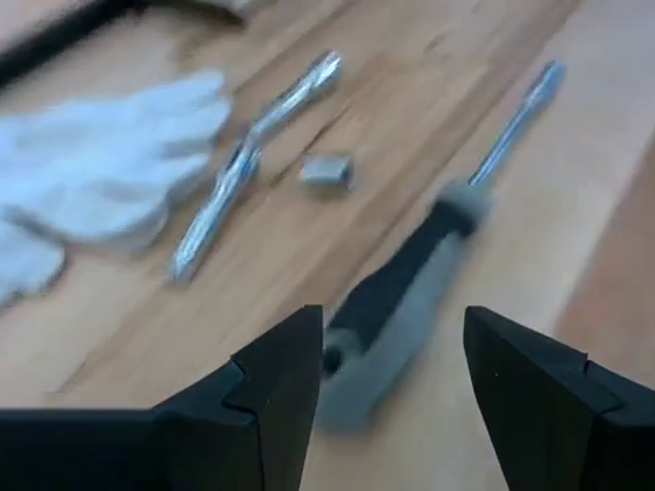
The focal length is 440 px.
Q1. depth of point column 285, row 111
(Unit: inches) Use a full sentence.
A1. Point column 285, row 111 appears at a camera distance of 9.5 in.

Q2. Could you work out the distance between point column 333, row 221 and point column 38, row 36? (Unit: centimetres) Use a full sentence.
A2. In the real scene, point column 333, row 221 and point column 38, row 36 are separated by 32.3 cm, point to point.

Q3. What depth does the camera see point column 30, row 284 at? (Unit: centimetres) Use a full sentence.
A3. From where the picture was taken, point column 30, row 284 is about 20.9 cm away.

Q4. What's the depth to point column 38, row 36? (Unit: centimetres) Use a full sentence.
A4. In camera coordinates, point column 38, row 36 has a depth of 35.9 cm.

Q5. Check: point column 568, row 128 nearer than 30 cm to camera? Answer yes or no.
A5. yes

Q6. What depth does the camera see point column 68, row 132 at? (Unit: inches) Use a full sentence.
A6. The estimated depth of point column 68, row 132 from the camera is 10.3 in.

